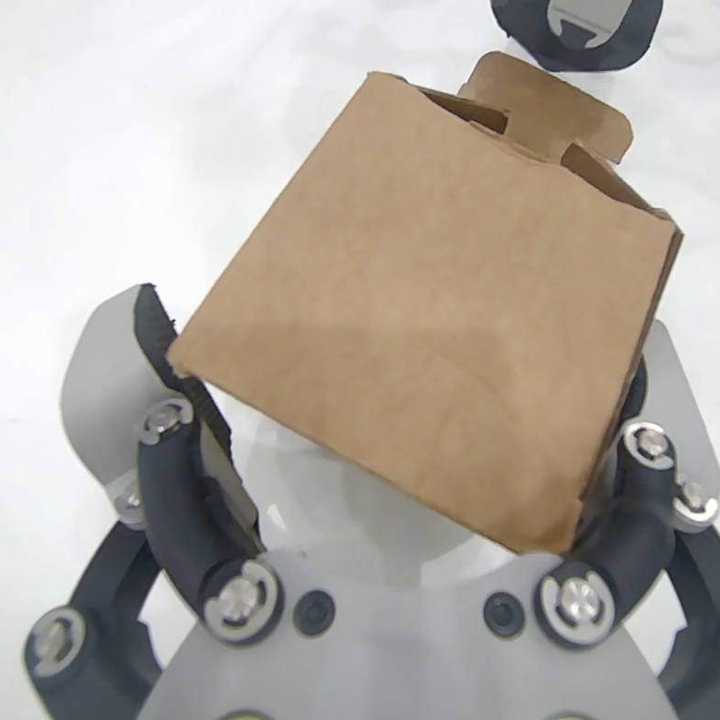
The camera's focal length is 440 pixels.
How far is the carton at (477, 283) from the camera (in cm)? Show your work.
True size ≈ 8.4 cm
Opposite edges: (289, 181), (636, 370)
Apparent size = √((636 - 289)² + (370 - 181)²) = 395 px
Depth = focal length · true size / apparent size = 440 · 8.4 / 395 = 9.4 cm
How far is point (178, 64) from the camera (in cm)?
19.8
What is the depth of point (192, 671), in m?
0.050
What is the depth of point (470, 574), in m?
0.144
